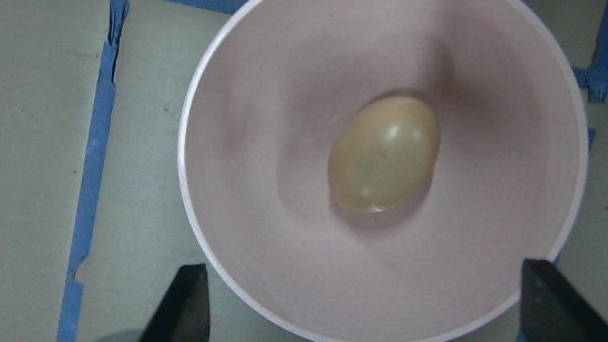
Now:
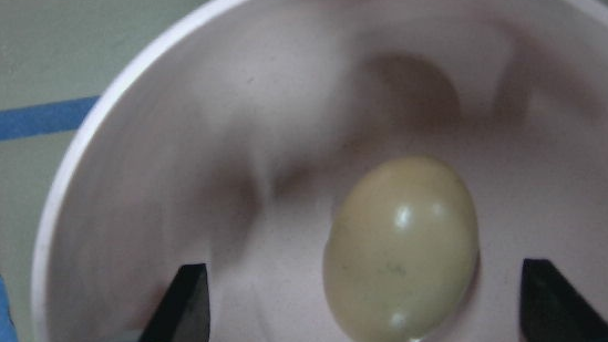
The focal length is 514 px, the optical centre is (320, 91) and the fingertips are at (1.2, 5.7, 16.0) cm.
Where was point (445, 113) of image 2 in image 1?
[442, 83]
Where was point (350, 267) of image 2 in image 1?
[349, 152]
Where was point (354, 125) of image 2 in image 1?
[382, 71]
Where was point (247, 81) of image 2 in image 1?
[330, 14]
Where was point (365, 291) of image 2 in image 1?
[353, 169]
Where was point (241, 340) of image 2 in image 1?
[263, 180]
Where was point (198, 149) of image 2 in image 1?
[284, 47]
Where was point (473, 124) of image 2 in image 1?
[458, 96]
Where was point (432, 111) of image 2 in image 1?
[434, 78]
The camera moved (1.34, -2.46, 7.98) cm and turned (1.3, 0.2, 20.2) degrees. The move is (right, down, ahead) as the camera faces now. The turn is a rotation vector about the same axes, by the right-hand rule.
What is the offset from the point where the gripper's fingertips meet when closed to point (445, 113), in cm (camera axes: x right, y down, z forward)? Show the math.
In image 1: (442, 83)
Lens distortion: small
Corrected for the turn = (442, 83) rotated by (-1.3, -0.2, -20.2) degrees = (432, 53)
Disparity in y = 53 - 113 = -60 px
Pixels from centre = 53 - 91 = -38 px
Depth = (focal length · move down - pixels from centre · move ahead) / disparity = (514 · (-2.46) - (-38) · 7.98) / (-60) = (-1264.44 - (-303.24)) / (-60) = -961.2 / (-60) = 16.0 cm
Right of the camera = (x - centre x) · depth / focal length = (445 - 320) · 16.0 / 514 = 3.9 cm
Down from the camera = (y - centre y) · depth / focal length = (113 - 91) · 16.0 / 514 = 0.7 cm
Offset = (right, down, depth) - fingertips = (3.9, 0.7, 16.0) - (1.2, 5.7, 16.0) = (2.7, -5.0, 0.0) cm
Between the fingers? no
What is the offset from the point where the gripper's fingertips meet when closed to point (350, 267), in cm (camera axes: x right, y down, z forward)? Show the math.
In image 1: (349, 152)
Lens distortion: small
Corrected for the turn = (349, 152) rotated by (-1.3, -0.2, -20.2) degrees = (369, 150)
Disparity in y = 150 - 267 = -117 px
Pixels from centre = 150 - 91 = 59 px
Depth = (focal length · move down - pixels from centre · move ahead) / disparity = (514 · (-2.46) - 59 · 7.98) / (-117) = (-1264.44 - 470.82) / (-117) = -1735.26 / (-117) = 14.8 cm
Right of the camera = (x - centre x) · depth / focal length = (350 - 320) · 14.8 / 514 = 0.9 cm
Down from the camera = (y - centre y) · depth / focal length = (267 - 91) · 14.8 / 514 = 5.1 cm
Offset = (right, down, depth) - fingertips = (0.9, 5.1, 14.8) - (1.2, 5.7, 16.0) = (-0.3, -0.6, -1.2) cm
Between the fingers? yes
